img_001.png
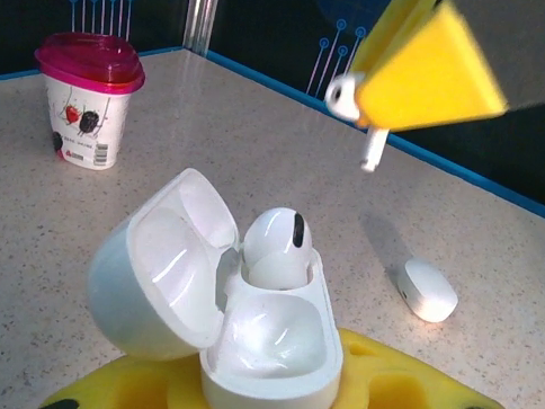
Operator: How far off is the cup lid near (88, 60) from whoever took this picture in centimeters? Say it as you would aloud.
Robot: Thirty-seven centimetres.
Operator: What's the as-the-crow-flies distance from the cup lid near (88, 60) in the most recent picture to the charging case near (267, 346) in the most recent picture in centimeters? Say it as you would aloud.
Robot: Thirty-eight centimetres.
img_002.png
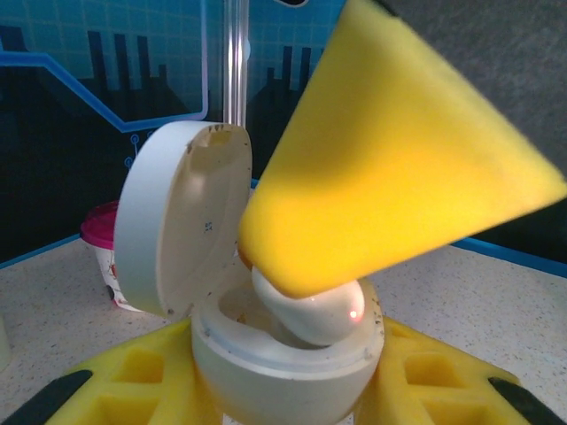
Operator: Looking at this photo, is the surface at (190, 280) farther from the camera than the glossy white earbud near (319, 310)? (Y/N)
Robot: Y.
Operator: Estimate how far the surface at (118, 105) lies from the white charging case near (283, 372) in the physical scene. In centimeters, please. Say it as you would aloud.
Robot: Sixty-three centimetres.
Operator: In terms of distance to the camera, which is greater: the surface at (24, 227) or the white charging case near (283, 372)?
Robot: The surface at (24, 227).
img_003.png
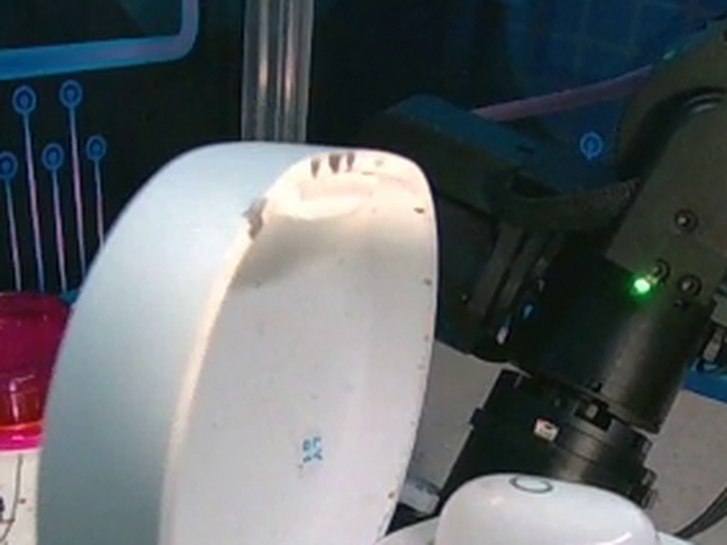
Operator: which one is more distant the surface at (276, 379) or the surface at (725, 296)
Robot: The surface at (725, 296).
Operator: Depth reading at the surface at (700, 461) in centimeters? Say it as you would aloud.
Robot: Fifty-seven centimetres.
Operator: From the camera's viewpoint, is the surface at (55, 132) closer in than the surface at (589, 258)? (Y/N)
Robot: N.
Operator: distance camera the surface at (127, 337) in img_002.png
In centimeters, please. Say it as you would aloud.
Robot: Thirty-six centimetres.
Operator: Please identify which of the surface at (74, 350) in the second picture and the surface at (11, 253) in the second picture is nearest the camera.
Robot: The surface at (74, 350) in the second picture.
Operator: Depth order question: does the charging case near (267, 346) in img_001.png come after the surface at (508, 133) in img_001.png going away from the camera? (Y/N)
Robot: N.
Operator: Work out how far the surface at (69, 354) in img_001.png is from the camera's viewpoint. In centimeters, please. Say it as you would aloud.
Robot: Twenty-seven centimetres.
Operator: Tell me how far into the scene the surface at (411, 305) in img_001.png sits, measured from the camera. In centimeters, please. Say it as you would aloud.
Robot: Thirty-nine centimetres.
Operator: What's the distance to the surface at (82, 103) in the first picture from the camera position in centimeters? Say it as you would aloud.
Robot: Thirty-eight centimetres.
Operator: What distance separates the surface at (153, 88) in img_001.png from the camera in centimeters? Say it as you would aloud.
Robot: Sixty-three centimetres.
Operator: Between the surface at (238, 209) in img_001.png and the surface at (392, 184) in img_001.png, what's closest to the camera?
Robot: The surface at (238, 209) in img_001.png.
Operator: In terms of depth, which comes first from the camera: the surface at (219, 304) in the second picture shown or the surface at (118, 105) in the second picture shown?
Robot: The surface at (219, 304) in the second picture shown.
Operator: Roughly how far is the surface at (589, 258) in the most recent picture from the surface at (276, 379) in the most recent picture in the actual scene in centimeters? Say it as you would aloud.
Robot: Twenty-four centimetres.
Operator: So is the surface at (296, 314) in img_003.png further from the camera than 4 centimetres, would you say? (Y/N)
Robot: Y.
